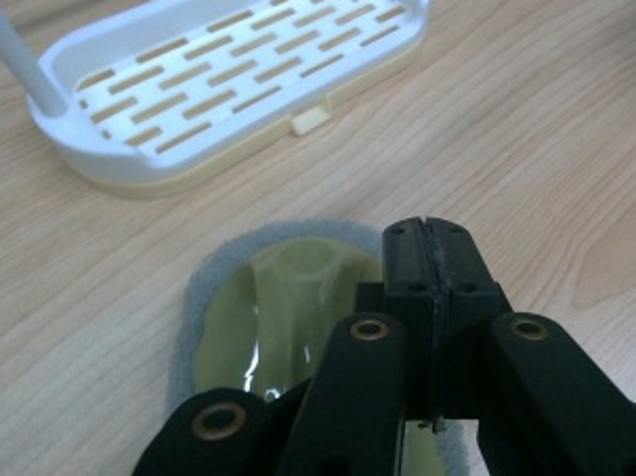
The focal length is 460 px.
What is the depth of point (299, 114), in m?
0.183
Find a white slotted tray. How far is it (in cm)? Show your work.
Position in the image: (215, 70)
Edges: (44, 131), (428, 16)
Apparent span = √((428 − 44)² + (131 − 16)²) = 401 px
Physical span ≈ 15.6 cm
Distance from the camera = focal length × physical span ÷ apparent span = 460 × 15.6 ÷ 401 = 17.9 cm
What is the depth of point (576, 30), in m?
0.235
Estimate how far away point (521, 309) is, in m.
0.163
